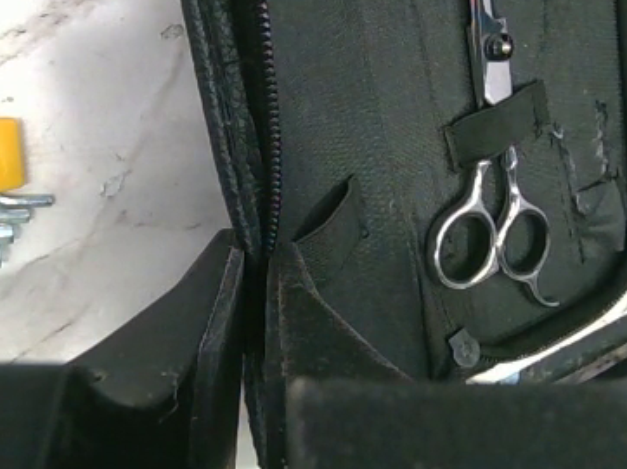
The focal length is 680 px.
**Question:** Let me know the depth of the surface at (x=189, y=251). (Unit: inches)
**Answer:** It's 8 in away.

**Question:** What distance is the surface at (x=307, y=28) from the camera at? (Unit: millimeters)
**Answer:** The camera is 175 mm from the surface at (x=307, y=28).

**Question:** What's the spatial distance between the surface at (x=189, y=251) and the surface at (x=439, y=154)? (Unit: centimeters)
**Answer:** ~8 cm

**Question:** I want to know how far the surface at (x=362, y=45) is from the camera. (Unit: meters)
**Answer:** Maybe 0.19 m.

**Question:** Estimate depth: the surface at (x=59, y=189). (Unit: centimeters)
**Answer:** The depth is 17 cm.

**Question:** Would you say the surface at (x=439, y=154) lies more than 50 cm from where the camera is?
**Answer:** no

